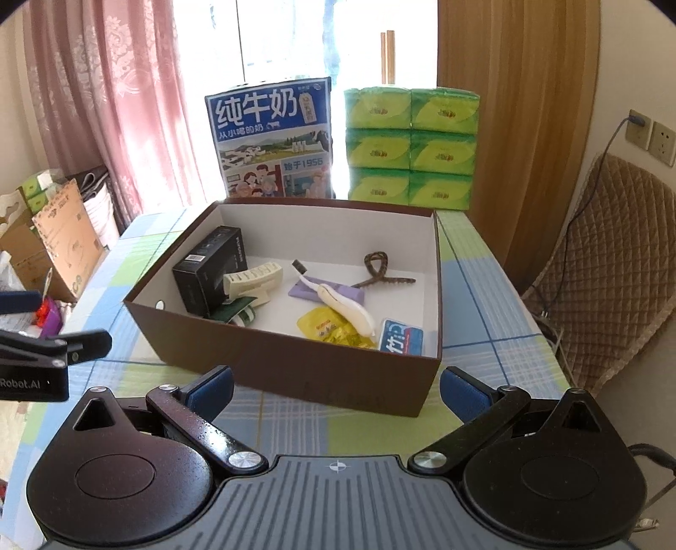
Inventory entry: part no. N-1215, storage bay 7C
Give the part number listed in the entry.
N-1215

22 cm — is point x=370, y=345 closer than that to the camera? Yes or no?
No.

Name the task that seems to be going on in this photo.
Sorting or picking small items from a box

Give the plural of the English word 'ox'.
Oxen

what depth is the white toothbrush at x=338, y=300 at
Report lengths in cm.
39.6 cm.

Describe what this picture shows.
A two-jawed robot gripper faces an open brown box of small household items on a checked tablecloth, with a blue milk case and green packs stacked behind it by a window.

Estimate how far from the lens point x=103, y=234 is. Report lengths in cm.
119.1 cm.

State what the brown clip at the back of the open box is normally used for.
Holding hair in place

